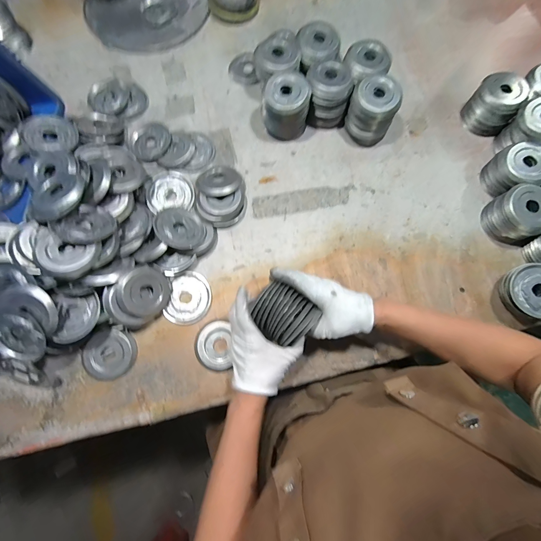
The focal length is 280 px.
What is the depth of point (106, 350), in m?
0.446
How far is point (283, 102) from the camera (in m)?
0.497
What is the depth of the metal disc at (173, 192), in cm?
52.9
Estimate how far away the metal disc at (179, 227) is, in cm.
48.4
